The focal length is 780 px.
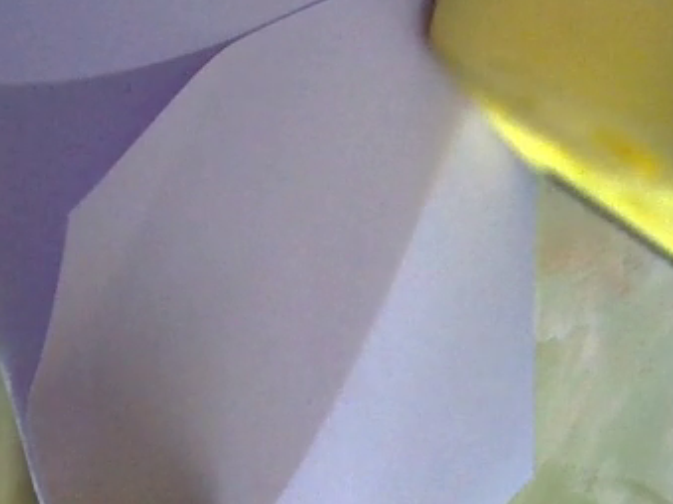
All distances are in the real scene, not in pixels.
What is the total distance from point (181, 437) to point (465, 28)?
61 millimetres

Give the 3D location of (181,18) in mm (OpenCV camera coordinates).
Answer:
(-15, -23, 76)

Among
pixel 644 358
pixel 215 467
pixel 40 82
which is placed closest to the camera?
pixel 40 82

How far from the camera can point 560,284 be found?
0.513 feet

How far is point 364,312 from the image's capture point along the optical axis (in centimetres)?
10.8

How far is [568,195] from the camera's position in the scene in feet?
0.496

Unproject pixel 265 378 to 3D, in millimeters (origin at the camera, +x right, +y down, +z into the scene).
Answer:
(-9, 15, 95)

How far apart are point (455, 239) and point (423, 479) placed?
3.9cm

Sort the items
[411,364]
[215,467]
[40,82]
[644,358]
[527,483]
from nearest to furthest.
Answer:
[40,82] < [215,467] < [411,364] < [527,483] < [644,358]

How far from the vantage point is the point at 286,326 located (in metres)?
0.096

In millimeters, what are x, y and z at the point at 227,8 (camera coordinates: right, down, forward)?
(-11, -25, 80)

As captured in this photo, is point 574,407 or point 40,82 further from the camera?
point 574,407

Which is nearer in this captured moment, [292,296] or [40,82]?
[40,82]

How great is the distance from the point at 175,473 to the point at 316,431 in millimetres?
24

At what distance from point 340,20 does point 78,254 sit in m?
0.044

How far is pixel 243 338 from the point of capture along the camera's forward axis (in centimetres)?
9.1

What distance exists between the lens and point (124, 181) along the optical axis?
0.074m

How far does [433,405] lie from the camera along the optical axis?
127mm

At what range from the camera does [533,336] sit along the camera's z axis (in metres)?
0.150

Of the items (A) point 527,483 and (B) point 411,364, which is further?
(A) point 527,483

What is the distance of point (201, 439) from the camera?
0.287 feet

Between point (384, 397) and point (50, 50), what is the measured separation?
2.79 inches
